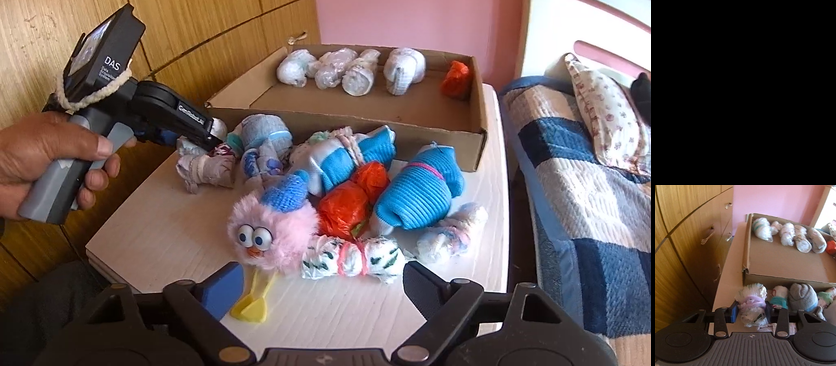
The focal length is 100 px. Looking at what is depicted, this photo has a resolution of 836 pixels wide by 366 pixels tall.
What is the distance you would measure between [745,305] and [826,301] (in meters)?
0.16

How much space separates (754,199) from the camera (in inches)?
24.87

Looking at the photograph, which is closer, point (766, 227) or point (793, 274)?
point (793, 274)

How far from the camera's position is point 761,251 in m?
0.25

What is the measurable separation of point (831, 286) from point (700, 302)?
1.276 feet

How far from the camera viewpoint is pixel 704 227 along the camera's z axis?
0.30 meters

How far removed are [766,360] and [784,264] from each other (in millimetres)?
217

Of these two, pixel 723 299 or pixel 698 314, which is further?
pixel 723 299

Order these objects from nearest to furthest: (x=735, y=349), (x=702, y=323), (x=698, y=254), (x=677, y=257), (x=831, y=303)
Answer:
(x=735, y=349), (x=702, y=323), (x=831, y=303), (x=677, y=257), (x=698, y=254)

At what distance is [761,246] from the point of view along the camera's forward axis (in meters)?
0.26

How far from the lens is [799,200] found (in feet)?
1.88

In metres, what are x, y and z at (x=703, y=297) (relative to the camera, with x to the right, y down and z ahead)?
(-0.159, 0.082, 0.368)

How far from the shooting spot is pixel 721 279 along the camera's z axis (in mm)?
200

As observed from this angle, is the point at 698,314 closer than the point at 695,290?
Yes

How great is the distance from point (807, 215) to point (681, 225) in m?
0.91

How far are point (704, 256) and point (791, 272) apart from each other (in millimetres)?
285

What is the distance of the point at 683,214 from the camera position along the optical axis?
17.1 cm

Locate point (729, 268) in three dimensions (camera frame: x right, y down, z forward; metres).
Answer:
(-0.034, -0.014, 0.216)

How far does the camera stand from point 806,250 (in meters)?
0.25

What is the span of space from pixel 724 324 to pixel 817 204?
0.98 meters

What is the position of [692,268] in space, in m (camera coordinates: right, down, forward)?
(-0.150, -0.021, 0.269)

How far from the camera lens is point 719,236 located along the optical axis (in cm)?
49.2

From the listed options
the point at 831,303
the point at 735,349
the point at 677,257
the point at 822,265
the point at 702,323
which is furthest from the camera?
the point at 822,265
